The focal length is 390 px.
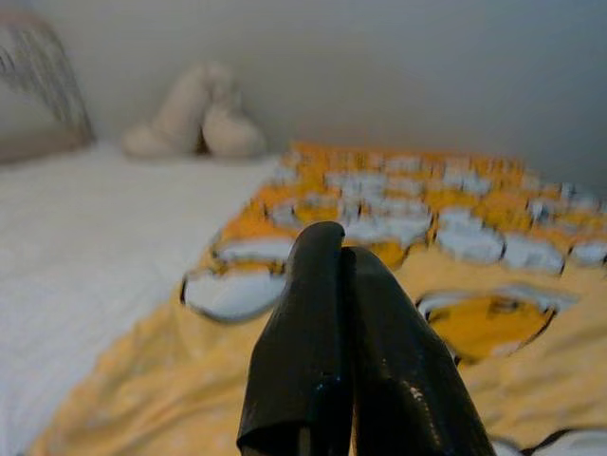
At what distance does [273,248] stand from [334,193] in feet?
1.037

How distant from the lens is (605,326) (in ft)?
1.283

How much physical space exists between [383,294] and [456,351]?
13.06 inches

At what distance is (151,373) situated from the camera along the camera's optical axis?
0.313 meters

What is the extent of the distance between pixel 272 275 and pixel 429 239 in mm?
283

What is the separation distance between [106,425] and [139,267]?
0.305 m

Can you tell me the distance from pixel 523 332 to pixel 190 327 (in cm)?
33.0

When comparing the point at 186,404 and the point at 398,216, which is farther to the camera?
the point at 398,216

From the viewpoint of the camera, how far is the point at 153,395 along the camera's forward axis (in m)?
0.297

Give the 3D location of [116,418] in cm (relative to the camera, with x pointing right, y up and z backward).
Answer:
(-13.6, -14.0, -27.9)

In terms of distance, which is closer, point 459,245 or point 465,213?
point 459,245

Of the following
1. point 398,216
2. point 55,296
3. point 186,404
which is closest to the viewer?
point 186,404

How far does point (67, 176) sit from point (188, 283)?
0.741 m

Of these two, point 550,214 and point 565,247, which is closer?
point 565,247

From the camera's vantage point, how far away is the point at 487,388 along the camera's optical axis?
0.318 metres

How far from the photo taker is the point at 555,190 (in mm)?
877

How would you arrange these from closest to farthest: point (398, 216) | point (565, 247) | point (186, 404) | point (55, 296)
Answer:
point (186, 404), point (55, 296), point (565, 247), point (398, 216)

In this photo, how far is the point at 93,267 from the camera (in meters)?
0.549

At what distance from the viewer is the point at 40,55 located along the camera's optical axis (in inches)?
49.29

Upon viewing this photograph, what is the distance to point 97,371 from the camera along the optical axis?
306mm

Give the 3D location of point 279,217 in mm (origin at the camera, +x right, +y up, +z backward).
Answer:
(-45, 16, -717)

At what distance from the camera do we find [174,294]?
1.490ft

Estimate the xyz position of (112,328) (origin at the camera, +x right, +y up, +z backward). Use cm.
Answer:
(-20.9, -11.2, -41.8)
